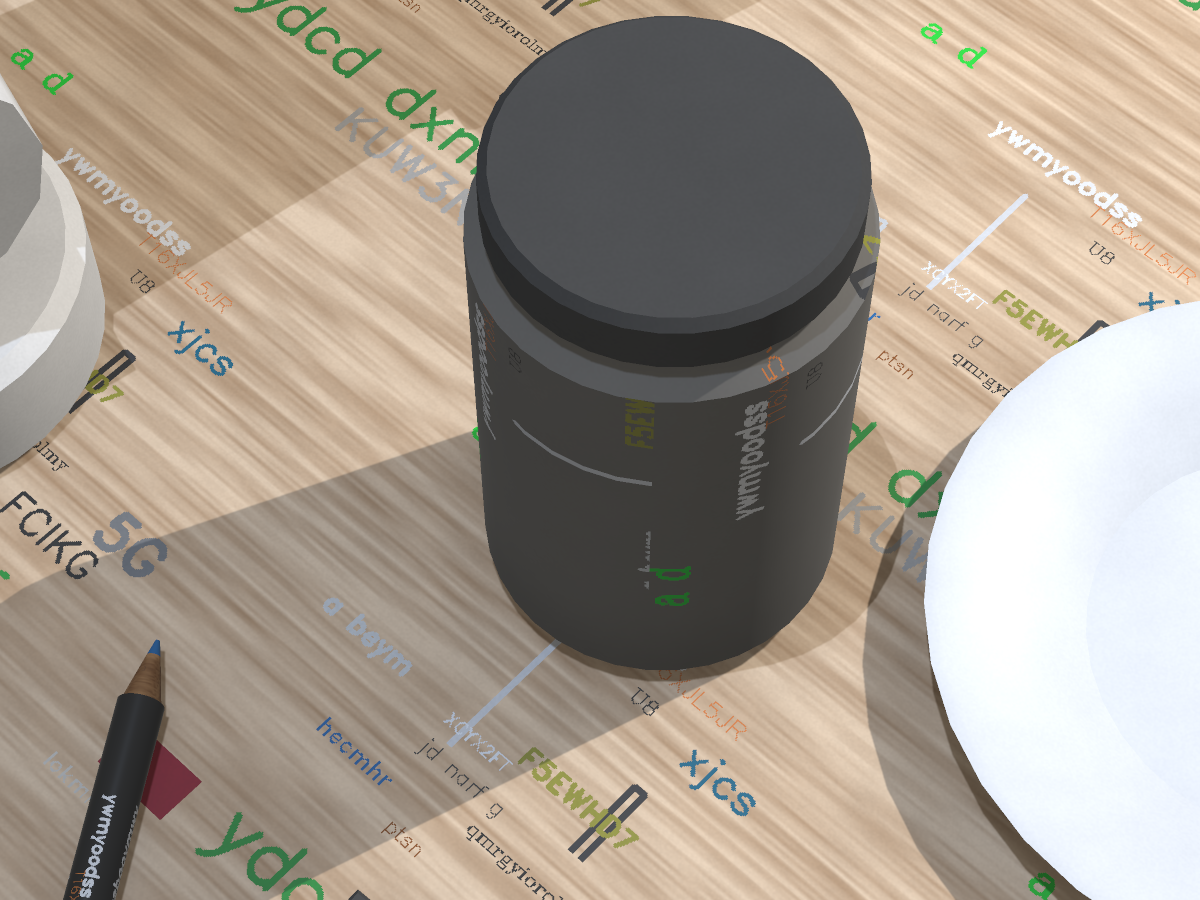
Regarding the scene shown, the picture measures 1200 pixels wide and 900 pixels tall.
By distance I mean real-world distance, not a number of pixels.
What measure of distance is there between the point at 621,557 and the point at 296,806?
0.308ft

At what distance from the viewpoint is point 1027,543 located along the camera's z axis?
1.930ft

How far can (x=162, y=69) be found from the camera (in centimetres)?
67.2

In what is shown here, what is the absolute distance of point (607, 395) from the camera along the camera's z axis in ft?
1.591

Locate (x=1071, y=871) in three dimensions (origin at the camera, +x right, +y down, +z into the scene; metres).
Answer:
(0.097, 0.086, 0.543)

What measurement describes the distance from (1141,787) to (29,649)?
0.244m

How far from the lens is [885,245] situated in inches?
25.33

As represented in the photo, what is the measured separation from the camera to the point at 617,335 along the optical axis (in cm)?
47.3

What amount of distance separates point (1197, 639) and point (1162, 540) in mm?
25

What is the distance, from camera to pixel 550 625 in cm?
57.8

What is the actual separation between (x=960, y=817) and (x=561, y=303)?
0.537 ft

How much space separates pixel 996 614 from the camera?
578 mm

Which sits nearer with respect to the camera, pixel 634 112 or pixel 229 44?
pixel 634 112

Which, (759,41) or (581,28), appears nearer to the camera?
(759,41)

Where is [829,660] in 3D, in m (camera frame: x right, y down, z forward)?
(0.051, 0.047, 0.586)

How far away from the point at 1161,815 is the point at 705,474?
0.434 feet

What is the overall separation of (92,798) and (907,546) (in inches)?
7.44

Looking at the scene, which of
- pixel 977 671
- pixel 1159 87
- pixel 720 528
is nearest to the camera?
pixel 720 528

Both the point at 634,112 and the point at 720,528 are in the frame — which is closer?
the point at 634,112

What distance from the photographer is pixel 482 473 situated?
0.570 metres

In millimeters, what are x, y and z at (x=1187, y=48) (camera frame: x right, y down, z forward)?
(150, -102, 675)

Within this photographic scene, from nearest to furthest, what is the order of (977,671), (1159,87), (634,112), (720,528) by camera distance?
(634,112) → (720,528) → (977,671) → (1159,87)

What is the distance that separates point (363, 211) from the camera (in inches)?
25.54
